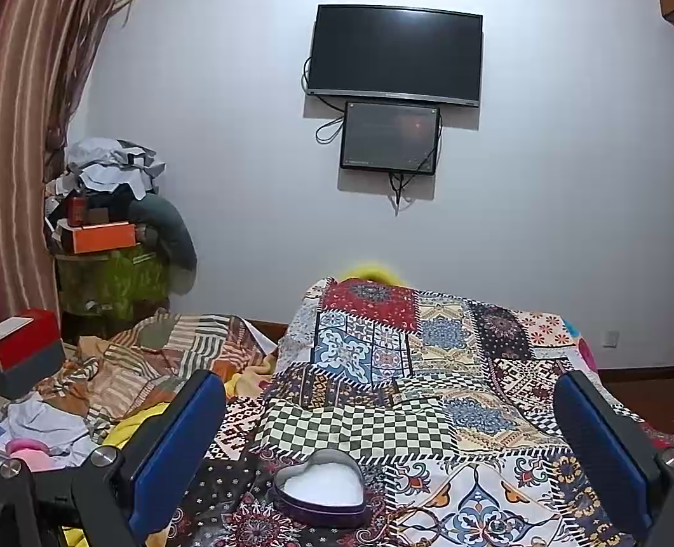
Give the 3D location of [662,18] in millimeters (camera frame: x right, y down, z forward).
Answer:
(1674, -1380, 1170)

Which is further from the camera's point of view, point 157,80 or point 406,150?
point 157,80

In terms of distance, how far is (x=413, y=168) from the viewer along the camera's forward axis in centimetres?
152.6

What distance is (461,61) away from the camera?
1.399m

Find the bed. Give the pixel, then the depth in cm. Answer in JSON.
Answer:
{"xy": [451, 419], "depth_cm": 51.1}

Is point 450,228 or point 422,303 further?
point 450,228

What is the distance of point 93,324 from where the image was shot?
1.512 m

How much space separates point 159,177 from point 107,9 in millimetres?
1113

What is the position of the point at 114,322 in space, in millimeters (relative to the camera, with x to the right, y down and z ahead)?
(-967, 213, 1475)

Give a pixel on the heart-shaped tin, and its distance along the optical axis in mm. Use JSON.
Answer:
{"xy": [323, 495], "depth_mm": 361}

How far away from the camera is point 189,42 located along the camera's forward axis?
161.5 cm

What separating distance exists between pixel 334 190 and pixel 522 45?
1095 mm

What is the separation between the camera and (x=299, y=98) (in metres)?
1.604

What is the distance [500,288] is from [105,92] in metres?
2.317

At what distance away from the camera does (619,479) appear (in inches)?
2.41

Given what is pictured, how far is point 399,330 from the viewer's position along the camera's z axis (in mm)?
909

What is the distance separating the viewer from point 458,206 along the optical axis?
160.5cm

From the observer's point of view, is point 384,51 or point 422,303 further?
point 384,51

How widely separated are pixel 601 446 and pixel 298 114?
1734mm
